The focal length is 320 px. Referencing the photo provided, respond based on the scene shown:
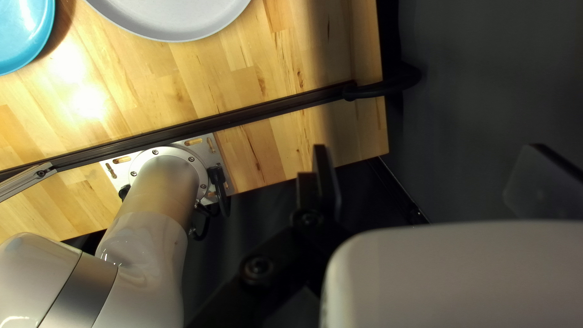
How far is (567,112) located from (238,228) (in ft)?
2.170

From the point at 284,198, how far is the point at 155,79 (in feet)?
1.532

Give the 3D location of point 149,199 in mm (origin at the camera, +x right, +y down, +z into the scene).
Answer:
(-175, 46, 404)

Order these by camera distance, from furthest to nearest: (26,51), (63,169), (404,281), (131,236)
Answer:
1. (63,169)
2. (26,51)
3. (131,236)
4. (404,281)

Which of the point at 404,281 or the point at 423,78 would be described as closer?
the point at 404,281

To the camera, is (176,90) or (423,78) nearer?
(176,90)

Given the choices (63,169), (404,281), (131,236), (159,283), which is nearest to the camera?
(404,281)

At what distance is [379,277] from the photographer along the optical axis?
0.222 feet

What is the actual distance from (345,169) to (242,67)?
0.513 m

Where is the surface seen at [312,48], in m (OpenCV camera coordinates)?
(0.036, -0.168, 0.472)

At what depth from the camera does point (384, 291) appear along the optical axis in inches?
2.58

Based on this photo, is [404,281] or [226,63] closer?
[404,281]

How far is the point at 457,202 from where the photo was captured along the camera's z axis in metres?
0.554

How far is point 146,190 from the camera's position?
1.386ft

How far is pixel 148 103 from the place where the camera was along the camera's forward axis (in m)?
0.482

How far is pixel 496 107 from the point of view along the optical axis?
0.400 m

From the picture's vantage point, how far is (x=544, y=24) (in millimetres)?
309

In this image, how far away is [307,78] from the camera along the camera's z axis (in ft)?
1.620

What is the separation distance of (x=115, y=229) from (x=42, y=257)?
0.117m

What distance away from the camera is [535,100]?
34.2 cm

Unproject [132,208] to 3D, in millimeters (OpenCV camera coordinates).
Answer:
(-191, 56, 393)

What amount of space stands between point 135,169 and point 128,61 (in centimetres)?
17.1

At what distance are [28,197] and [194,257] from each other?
0.351 m
